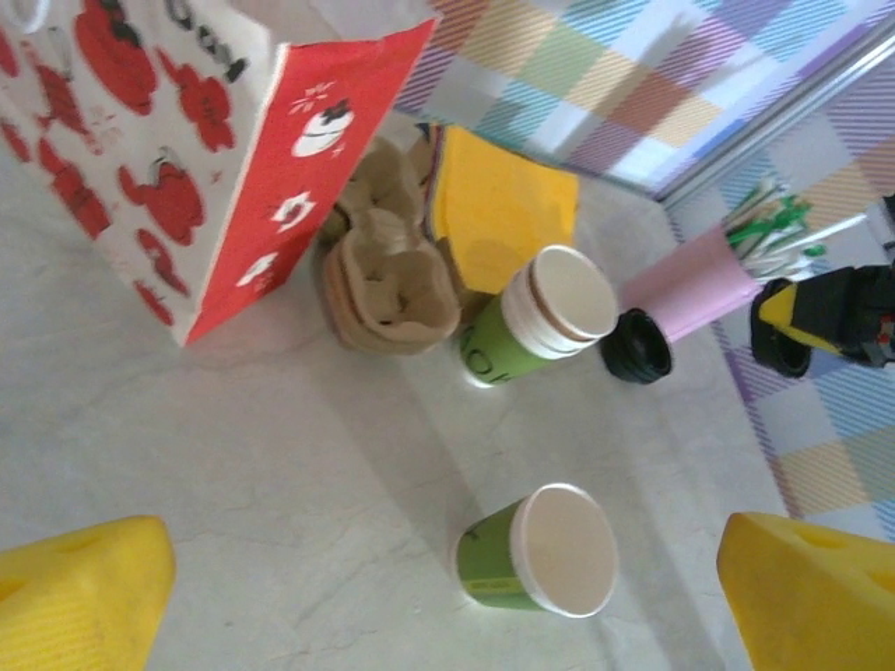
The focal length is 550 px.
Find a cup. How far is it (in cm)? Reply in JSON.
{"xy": [541, 555], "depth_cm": 41.8}
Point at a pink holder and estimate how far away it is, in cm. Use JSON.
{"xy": [697, 285], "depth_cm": 66.1}
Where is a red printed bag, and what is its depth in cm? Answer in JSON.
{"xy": [200, 136], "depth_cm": 26.1}
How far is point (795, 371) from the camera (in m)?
0.460
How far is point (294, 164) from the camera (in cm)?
29.7
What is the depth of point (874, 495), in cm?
71.4
